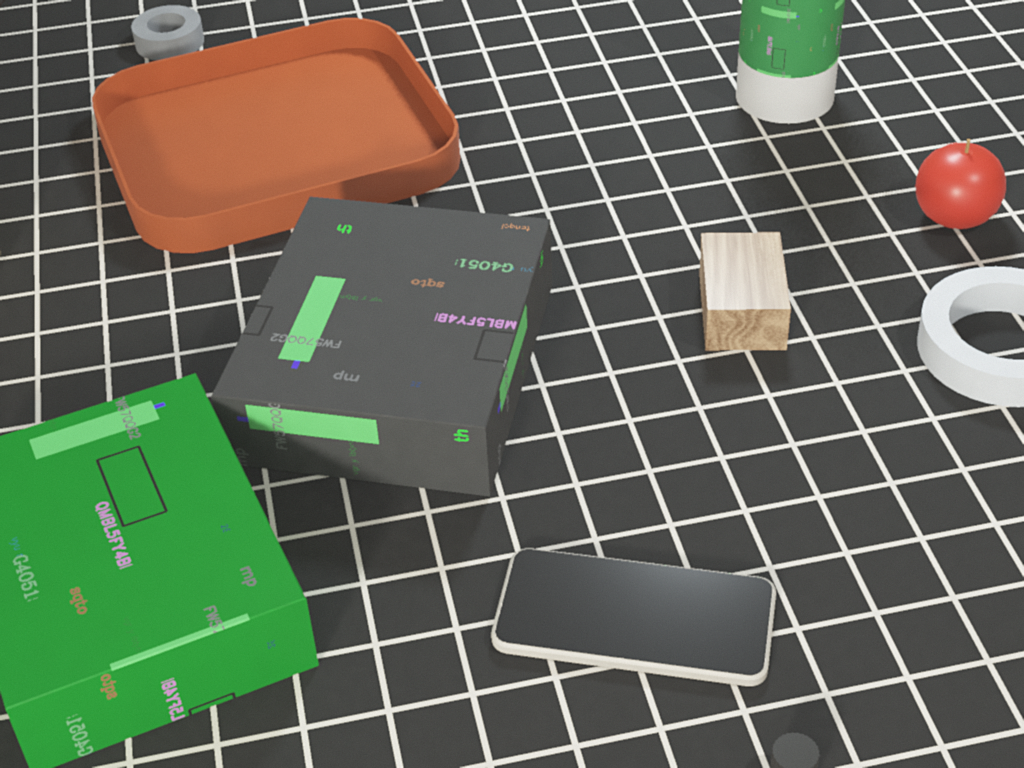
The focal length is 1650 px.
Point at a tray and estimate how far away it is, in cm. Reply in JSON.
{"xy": [272, 132], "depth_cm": 127.7}
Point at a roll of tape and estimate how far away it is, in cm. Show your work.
Position in the image: (167, 32)
Endpoints: (134, 39), (200, 24)
Size in the image = sqrt((200 - 134)**2 + (39 - 24)**2) = 68 px
Actual size ~ 5.5 cm
Distance from the camera = focal length * actual size / size in the image = 1650 * 5.5 / 68 = 133.5 cm
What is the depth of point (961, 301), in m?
1.08
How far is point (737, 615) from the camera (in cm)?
90.3
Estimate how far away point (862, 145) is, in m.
1.24
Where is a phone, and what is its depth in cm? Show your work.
Position in the image: (636, 616)
Endpoints: (500, 599), (771, 633)
Size in the image = sqrt((771 - 500)**2 + (633 - 599)**2) = 273 px
Actual size ~ 14.9 cm
Distance from the camera = focal length * actual size / size in the image = 1650 * 14.9 / 273 = 90.1 cm
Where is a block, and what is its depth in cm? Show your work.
Position in the image: (744, 291)
Endpoints: (701, 291), (787, 291)
Size in the image = 787 - 701 = 86 px
Actual size ~ 5.5 cm
Distance from the camera = focal length * actual size / size in the image = 1650 * 5.5 / 86 = 105.5 cm
